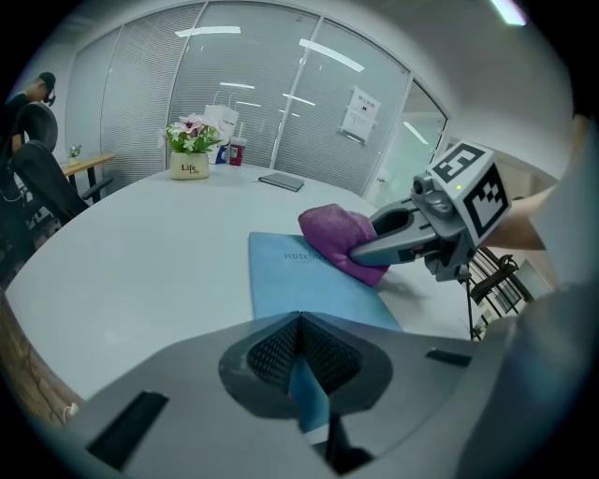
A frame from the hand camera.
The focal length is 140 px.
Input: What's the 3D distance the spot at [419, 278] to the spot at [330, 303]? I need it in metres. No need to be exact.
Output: 0.24 metres
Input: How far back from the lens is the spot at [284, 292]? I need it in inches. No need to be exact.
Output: 5 inches
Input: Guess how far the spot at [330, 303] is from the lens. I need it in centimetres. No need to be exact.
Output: 14 centimetres
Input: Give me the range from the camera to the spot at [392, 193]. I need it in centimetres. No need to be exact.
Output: 164 centimetres
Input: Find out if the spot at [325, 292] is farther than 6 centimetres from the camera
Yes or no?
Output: yes
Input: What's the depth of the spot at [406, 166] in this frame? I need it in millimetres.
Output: 1428 millimetres
